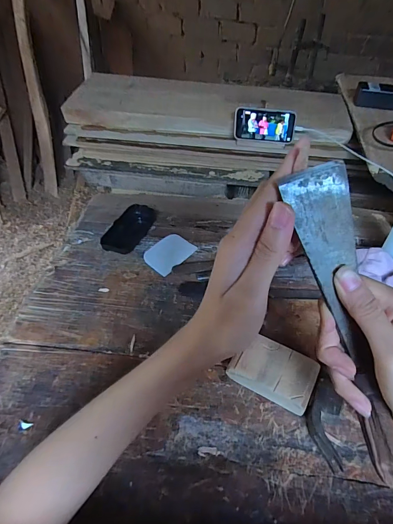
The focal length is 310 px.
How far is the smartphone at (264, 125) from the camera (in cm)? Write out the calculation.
Edge pixels: (233, 122), (294, 128)
Real size across the line of sight ≈ 15.6 cm
Size in the image = √((294 - 233)² + (128 - 122)²) = 61 px
Depth = focal length · real size / size in the image = 310 · 15.6 / 61 = 79.3 cm
